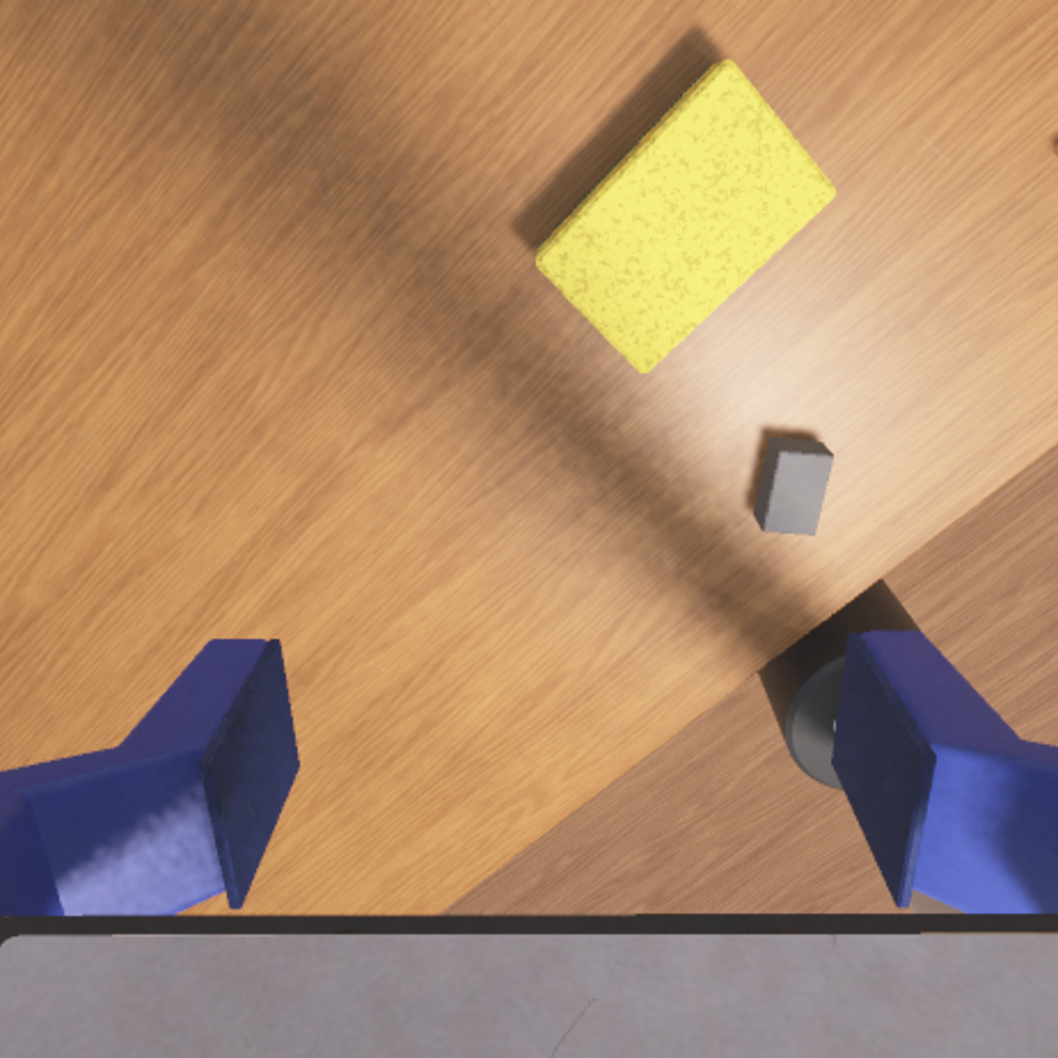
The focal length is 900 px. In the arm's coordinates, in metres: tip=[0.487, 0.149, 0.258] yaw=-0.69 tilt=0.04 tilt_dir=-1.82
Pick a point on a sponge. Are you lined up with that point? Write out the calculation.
Sponge: pixel (683, 216)
Spot straight below the gripper: (545, 303)
Error right in the picture ≈ 0.052 m
Error up in the picture ≈ 0.035 m
Picture right, in the arm's axes = (cos(yaw), sin(yaw)) = (cos(-0.69), sin(-0.69)) = (0.771, -0.637)
Picture up, in the arm's axes = (-sin(yaw), cos(yaw)) = (0.637, 0.771)
Move = error right × picture right + error up × picture up = 0.052 × (0.771, -0.637) + 0.035 × (0.637, 0.771) = (0.062, -0.006) m
Target = tip + move = (0.487, 0.149) + (0.062, -0.006) = (0.549, 0.143) m
Distance to move = √(0.062² + (-0.006)²) = 0.062 m
Lined up (within 0.02 m)? 0.062 ≥ 0.02, so no
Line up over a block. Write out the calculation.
Block: pixel (793, 486)
Spot straight below the gripper: (545, 303)
Error right in the picture ≈ 0.108 m
Error up in the picture ≈ -0.078 m
Picture right, in the arm's axes = (cos(yaw), sin(yaw)) = (cos(-0.69), sin(-0.69)) = (0.771, -0.637)
Picture up, in the arm's axes = (-sin(yaw), cos(yaw)) = (0.637, 0.771)
Move = error right × picture right + error up × picture up = 0.108 × (0.771, -0.637) + (-0.078) × (0.637, 0.771) = (0.034, -0.129) m
Target = tip + move = (0.487, 0.149) + (0.034, -0.129) = (0.521, 0.020) m
Distance to move = √(0.034² + (-0.129)²) = 0.133 m
Lined up already (within 0.02 m)? 0.133 ≥ 0.02, so no
